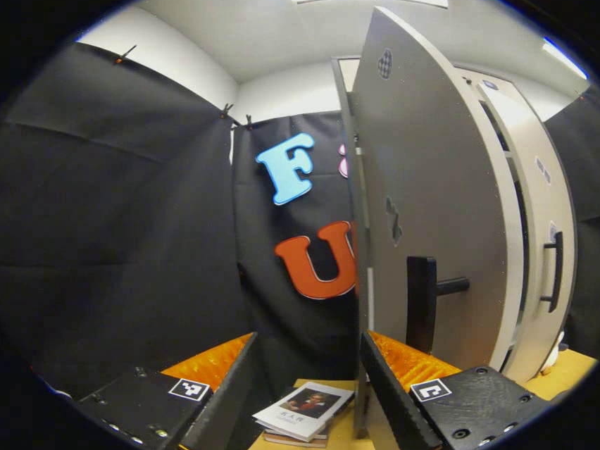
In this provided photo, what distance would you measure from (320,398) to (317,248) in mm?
675

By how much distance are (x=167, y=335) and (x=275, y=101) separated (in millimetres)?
1680

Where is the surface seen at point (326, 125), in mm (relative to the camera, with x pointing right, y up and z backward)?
(115, 540, -982)

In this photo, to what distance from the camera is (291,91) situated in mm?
1409

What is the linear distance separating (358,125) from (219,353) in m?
0.403

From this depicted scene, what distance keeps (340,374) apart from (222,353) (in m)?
1.123

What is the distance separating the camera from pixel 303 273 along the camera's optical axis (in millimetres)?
969

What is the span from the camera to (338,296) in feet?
3.052

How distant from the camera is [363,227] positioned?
0.340 metres

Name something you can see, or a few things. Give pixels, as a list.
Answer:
- table (567, 368)

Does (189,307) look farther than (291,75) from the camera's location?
No

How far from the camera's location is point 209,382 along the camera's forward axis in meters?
0.075

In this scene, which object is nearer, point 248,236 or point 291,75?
point 248,236

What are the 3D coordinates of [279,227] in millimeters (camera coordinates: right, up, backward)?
(-92, -14, -1001)

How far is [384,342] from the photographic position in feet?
0.388

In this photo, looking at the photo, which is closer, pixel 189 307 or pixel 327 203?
pixel 189 307

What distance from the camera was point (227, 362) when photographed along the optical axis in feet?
0.325

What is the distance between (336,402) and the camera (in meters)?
0.483
